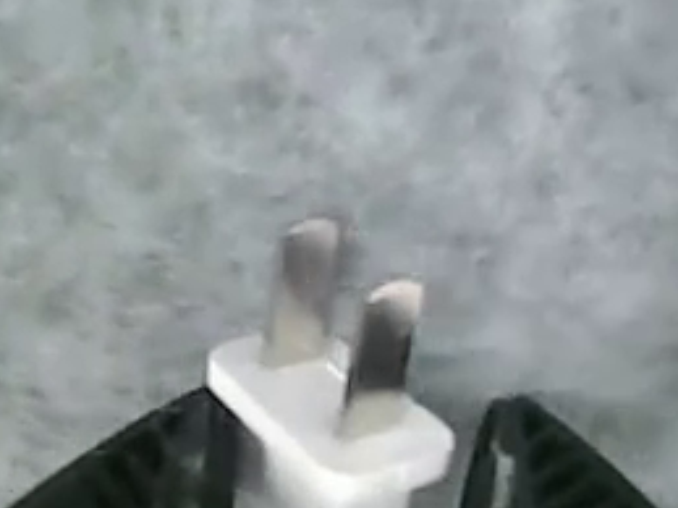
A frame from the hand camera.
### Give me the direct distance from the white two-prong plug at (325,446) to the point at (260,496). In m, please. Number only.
0.010

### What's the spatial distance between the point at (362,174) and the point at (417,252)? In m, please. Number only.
0.010

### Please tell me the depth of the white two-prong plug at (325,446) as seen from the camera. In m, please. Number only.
0.110

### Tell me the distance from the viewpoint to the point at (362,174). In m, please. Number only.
0.115

